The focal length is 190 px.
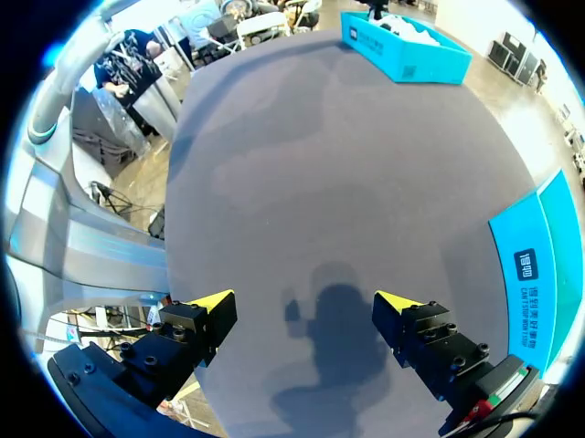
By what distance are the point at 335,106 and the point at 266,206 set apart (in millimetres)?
271

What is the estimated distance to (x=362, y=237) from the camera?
0.928 ft

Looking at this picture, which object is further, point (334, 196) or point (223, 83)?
point (223, 83)

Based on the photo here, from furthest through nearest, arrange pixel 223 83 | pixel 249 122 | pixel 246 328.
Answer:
pixel 223 83 > pixel 249 122 > pixel 246 328

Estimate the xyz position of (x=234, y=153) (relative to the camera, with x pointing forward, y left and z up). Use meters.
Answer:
(0.367, 0.150, 0.149)

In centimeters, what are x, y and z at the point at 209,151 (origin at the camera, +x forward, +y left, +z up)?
(38.3, 22.1, 16.8)

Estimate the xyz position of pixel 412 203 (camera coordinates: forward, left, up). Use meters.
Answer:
(0.284, -0.178, 0.034)

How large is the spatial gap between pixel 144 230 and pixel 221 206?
64.59 inches

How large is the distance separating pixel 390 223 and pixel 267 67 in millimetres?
599

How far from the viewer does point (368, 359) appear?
9.00 inches

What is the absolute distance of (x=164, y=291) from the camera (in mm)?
605

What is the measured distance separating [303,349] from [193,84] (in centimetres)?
94.8

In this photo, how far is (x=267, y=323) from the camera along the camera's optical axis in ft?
0.876

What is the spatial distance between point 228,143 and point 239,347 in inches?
16.14

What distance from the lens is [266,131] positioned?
14.58 inches

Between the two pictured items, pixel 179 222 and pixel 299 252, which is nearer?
pixel 299 252

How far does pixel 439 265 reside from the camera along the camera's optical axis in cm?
25.0

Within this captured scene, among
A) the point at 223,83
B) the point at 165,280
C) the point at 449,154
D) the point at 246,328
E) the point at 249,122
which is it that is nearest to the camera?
the point at 246,328

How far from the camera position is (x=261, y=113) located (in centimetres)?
39.1

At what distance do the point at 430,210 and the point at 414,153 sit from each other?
11.6cm

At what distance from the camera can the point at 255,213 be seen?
1.049 feet

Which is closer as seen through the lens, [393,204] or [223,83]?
[393,204]

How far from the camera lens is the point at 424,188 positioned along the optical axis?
287 millimetres
